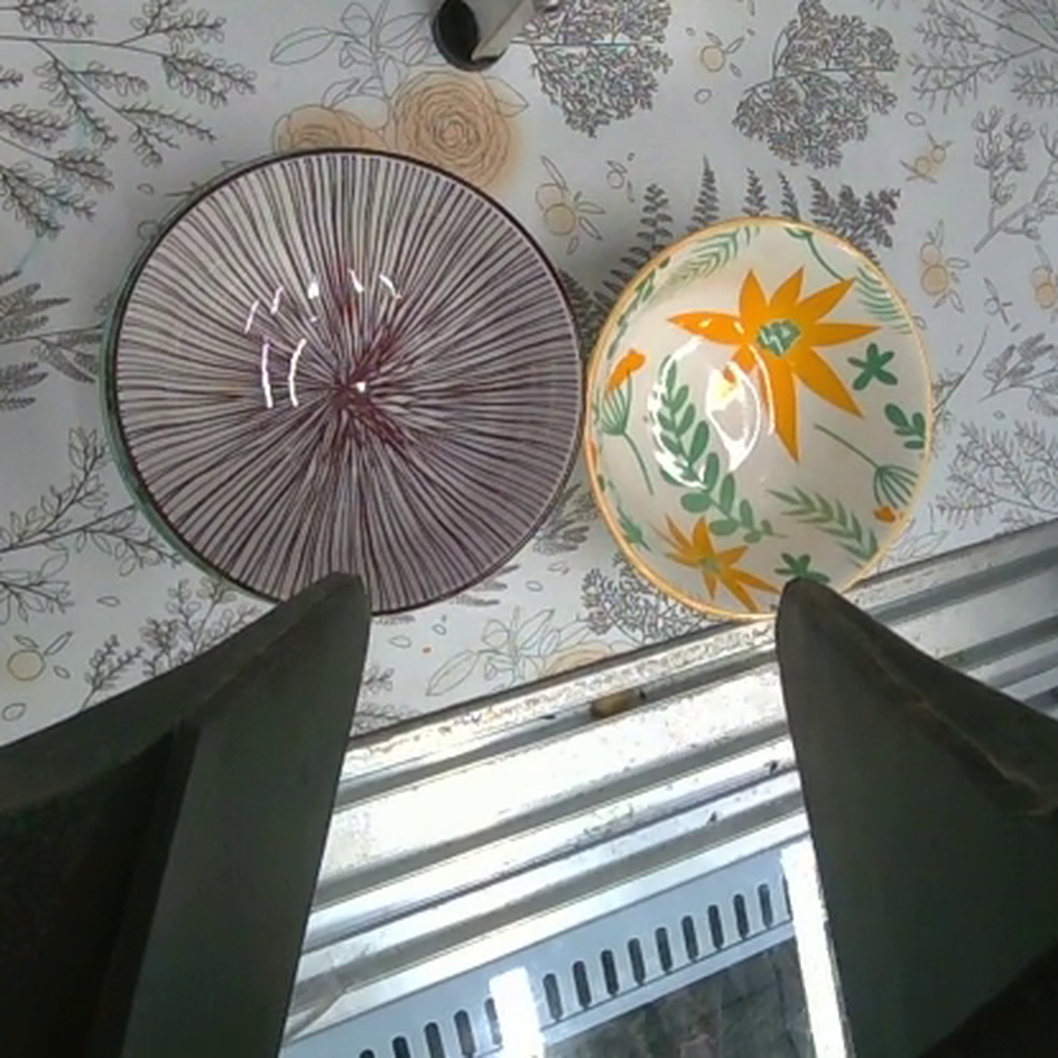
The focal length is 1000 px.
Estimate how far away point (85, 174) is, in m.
0.277
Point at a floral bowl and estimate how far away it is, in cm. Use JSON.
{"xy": [758, 383], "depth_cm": 35.0}
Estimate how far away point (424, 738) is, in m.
0.325
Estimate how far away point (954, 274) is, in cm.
39.1
